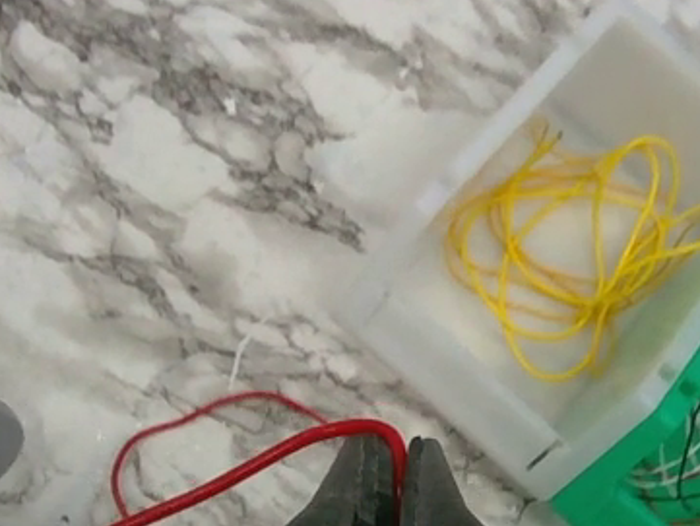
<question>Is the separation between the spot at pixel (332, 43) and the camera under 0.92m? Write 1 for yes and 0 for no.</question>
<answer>1</answer>
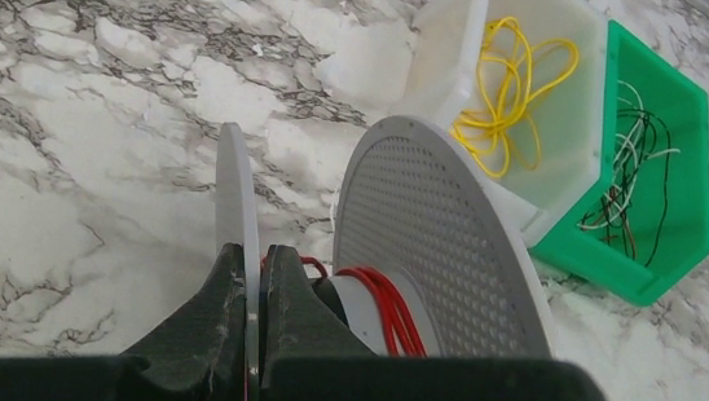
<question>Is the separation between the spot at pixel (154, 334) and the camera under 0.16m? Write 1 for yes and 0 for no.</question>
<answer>1</answer>
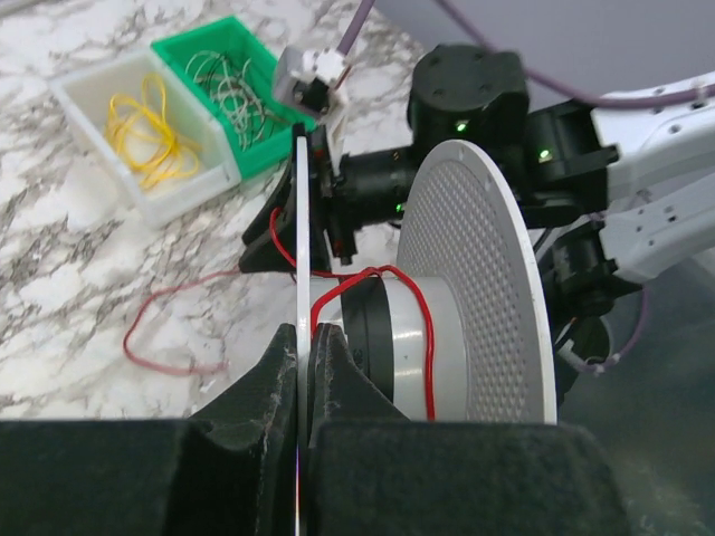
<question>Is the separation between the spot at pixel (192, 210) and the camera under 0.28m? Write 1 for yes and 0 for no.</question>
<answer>0</answer>
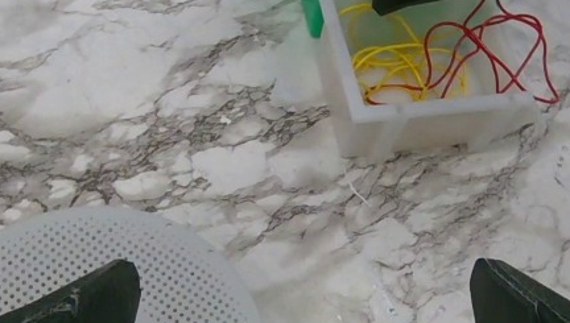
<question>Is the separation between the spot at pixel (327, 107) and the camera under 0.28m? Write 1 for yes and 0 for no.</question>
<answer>0</answer>
